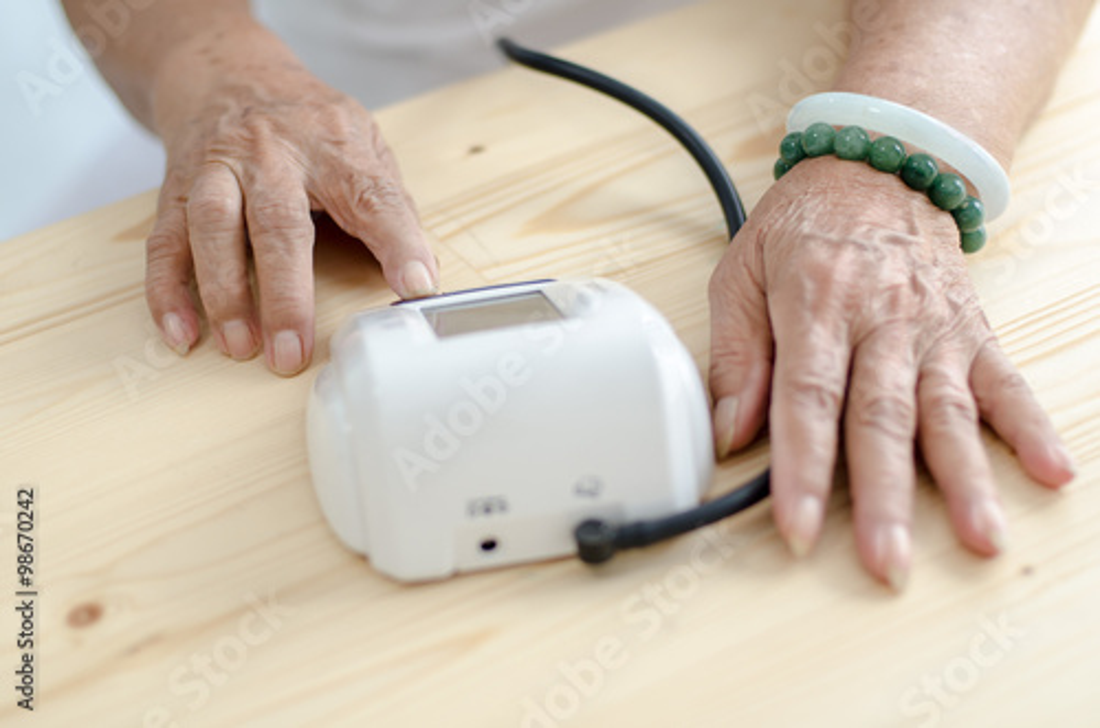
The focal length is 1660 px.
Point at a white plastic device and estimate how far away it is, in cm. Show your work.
Pixel: (502, 425)
Edges: (313, 460), (700, 390)
Size in pixels = √((700 − 313)² + (460 − 390)²) = 393 px
Actual size ≈ 11.5 cm
Distance from the camera = focal length × actual size ÷ size in pixels = 1660 × 11.5 ÷ 393 = 48.6 cm
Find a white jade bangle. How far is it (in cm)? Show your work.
Pixel: (914, 137)
Edges: (806, 97), (1006, 179)
Size in pixels = √((1006 − 806)² + (179 − 97)²) = 216 px
Actual size ≈ 7.7 cm
Distance from the camera = focal length × actual size ÷ size in pixels = 1660 × 7.7 ÷ 216 = 59.2 cm
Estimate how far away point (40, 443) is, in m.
0.56
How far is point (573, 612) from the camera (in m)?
0.49
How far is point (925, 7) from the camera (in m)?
0.67
